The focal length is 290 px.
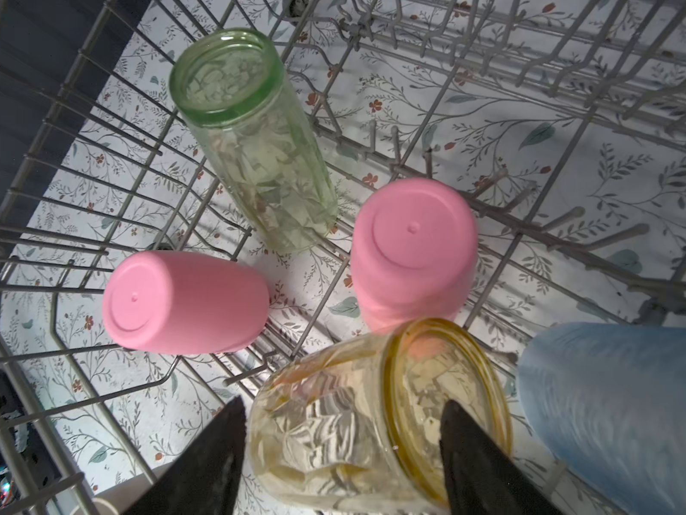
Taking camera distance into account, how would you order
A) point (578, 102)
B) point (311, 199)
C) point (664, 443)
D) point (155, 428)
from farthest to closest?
point (155, 428)
point (578, 102)
point (311, 199)
point (664, 443)

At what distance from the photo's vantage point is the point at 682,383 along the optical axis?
85 millimetres

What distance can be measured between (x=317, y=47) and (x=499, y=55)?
0.667 ft

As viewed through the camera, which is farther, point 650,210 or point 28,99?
point 28,99

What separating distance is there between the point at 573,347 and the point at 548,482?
14.1 centimetres

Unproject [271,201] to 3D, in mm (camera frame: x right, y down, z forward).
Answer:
(-49, -36, 193)

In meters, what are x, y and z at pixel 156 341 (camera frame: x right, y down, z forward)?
(-0.118, 0.049, 0.183)

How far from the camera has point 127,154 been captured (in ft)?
1.428

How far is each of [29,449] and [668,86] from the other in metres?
0.794

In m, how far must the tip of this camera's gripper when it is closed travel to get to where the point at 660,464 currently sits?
0.093

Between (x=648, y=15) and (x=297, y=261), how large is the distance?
373 millimetres

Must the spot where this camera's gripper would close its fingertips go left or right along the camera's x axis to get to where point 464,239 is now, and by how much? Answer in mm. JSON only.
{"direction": "right", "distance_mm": 57}

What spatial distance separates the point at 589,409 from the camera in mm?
119

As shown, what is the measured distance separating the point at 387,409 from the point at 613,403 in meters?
0.083

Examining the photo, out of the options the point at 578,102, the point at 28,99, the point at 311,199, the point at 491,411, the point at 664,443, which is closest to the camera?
the point at 664,443

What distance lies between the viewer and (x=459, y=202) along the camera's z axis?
0.140 m

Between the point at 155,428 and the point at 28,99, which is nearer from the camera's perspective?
the point at 155,428

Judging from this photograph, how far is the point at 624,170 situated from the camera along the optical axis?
23.3 centimetres

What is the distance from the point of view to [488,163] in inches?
10.50

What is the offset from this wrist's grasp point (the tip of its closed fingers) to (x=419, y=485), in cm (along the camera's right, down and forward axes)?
(2.6, 2.0, -0.2)

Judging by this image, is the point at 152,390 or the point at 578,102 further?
the point at 152,390

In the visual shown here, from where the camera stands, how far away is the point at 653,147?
0.749 feet

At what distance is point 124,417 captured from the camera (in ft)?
1.175

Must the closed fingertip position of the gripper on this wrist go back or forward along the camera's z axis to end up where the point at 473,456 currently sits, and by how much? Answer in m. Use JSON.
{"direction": "back", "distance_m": 0.020}

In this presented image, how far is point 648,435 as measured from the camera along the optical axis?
0.089 m

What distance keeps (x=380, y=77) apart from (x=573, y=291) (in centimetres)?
27.0

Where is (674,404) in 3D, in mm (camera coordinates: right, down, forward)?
(95, 39, 84)
